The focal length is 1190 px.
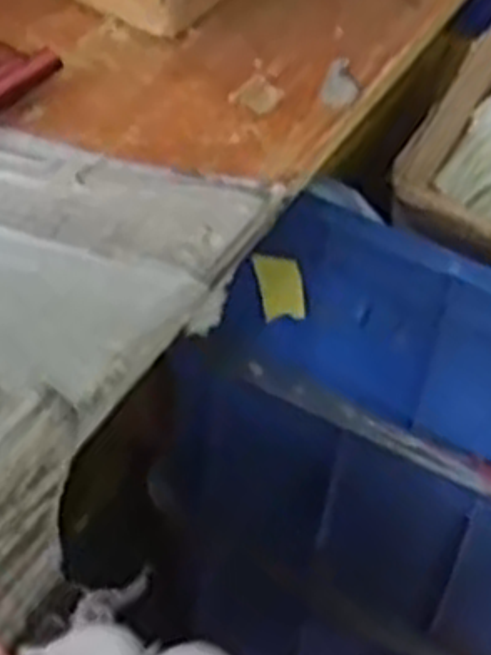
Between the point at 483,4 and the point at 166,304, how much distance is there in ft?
1.838

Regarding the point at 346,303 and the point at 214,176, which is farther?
the point at 346,303

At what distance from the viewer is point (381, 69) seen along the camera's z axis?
78.1 cm

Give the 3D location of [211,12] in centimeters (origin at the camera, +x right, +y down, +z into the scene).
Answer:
(-2.4, -21.4, 79.3)

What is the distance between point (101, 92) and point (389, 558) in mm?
526

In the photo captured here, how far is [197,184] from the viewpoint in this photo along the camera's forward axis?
678 millimetres

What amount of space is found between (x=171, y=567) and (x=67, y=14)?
24.04 inches

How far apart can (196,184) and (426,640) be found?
24.23 inches

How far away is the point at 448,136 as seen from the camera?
1020 mm

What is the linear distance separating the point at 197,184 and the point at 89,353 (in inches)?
5.51

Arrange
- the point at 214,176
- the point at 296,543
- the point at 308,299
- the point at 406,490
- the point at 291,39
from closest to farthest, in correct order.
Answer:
the point at 214,176, the point at 291,39, the point at 308,299, the point at 406,490, the point at 296,543

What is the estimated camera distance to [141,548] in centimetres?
120.8

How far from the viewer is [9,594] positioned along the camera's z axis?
1.249 feet

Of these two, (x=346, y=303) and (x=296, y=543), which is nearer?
(x=346, y=303)

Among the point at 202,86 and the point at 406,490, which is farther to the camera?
the point at 406,490

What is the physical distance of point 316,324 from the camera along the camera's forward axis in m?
0.897

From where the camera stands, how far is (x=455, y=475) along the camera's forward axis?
91.1 centimetres

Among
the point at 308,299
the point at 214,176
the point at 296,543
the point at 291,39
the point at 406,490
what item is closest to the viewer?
the point at 214,176

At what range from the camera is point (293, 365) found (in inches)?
36.87

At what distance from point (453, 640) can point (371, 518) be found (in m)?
0.149

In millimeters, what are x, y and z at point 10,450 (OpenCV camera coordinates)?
(-75, 39, 390)

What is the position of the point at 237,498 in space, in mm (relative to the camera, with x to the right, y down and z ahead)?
(-6, 156, 1118)

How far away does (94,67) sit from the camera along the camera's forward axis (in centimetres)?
73.9
